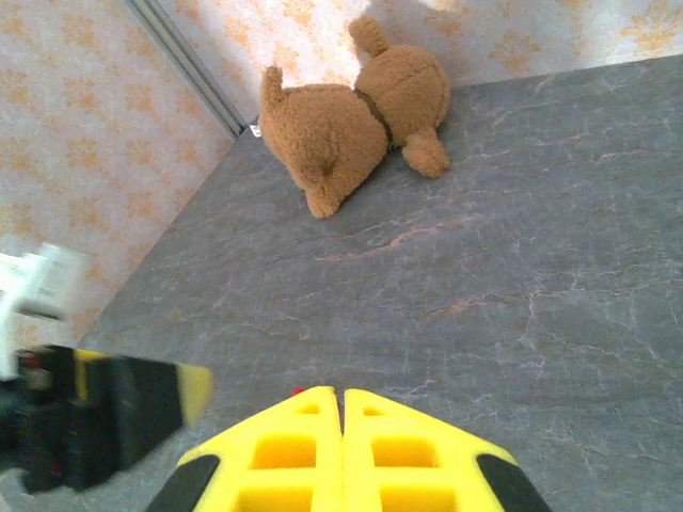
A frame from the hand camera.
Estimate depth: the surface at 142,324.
57.4cm
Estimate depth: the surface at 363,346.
39.1cm
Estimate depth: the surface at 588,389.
28.7cm
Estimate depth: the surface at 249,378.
42.9cm
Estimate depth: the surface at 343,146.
48.1cm
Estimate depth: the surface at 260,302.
49.3cm
